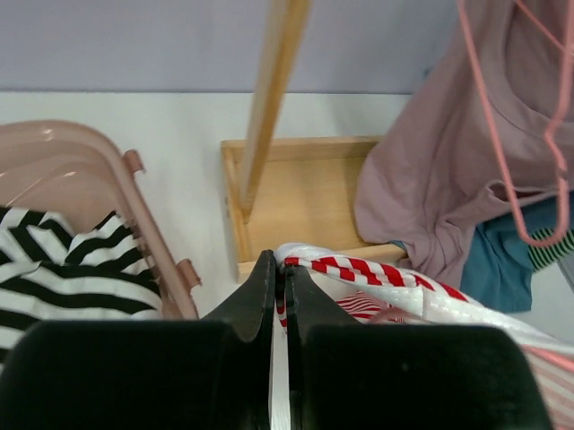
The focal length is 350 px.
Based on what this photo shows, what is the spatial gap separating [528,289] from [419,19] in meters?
0.53

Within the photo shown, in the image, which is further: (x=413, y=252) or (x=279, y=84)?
(x=413, y=252)

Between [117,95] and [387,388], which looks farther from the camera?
[117,95]

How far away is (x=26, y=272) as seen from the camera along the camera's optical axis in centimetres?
42.2

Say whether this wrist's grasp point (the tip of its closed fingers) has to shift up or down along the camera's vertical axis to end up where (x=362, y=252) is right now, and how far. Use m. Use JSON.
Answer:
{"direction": "down", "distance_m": 0.033}

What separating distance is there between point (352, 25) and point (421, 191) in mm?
328

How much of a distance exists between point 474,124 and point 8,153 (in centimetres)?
62.5

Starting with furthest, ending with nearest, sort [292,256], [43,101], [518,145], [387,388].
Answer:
[43,101]
[518,145]
[292,256]
[387,388]

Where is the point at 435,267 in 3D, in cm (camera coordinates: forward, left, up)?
(55.4, -23.4, -7.8)

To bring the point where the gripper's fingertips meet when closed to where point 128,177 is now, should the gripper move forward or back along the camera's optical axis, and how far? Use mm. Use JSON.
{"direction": "forward", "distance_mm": 315}

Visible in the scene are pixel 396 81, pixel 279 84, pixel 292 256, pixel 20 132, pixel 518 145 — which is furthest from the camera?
pixel 396 81

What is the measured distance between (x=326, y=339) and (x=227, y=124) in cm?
68.3

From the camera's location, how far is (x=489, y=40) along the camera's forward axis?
0.39 meters

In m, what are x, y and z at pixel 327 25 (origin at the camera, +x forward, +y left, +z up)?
(0.622, -0.071, 0.346)

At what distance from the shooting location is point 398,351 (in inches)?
1.29

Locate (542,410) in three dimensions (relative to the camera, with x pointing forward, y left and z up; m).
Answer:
(0.030, -0.022, -0.017)

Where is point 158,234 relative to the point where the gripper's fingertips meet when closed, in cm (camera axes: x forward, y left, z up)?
(28.9, 16.1, -0.1)

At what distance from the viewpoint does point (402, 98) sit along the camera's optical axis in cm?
81.9

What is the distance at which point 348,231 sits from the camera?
61.0 centimetres

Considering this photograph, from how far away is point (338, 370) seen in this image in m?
0.03

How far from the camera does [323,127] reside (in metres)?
0.72

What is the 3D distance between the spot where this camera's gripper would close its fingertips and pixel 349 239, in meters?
0.47

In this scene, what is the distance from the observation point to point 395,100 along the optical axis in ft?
2.66

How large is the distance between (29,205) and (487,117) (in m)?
0.63

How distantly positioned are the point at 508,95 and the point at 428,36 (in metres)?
0.35

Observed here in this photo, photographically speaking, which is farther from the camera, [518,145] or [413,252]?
[413,252]

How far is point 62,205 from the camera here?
0.51m
